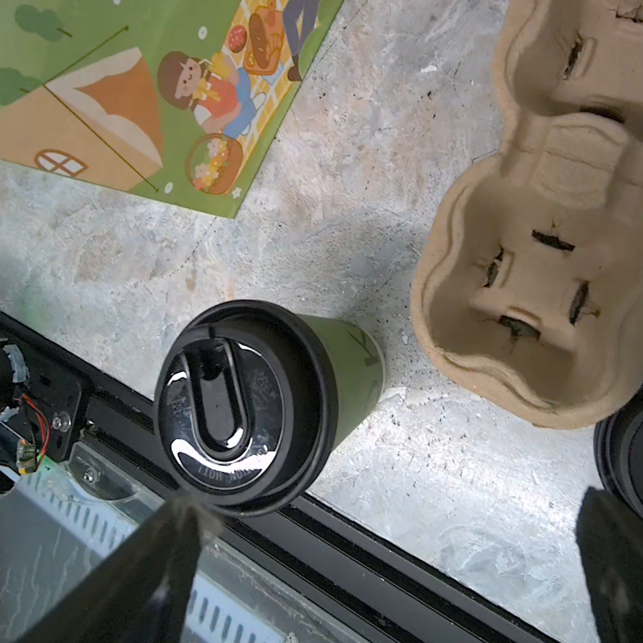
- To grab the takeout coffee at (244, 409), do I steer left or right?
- left
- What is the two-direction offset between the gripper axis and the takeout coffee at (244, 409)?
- left 6 cm / down 4 cm
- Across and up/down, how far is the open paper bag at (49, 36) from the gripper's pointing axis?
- left 14 cm / up 9 cm
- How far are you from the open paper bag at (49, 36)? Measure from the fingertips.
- around 22 cm
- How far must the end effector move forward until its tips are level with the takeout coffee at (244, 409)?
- around 8 cm
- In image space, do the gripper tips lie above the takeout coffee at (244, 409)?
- no
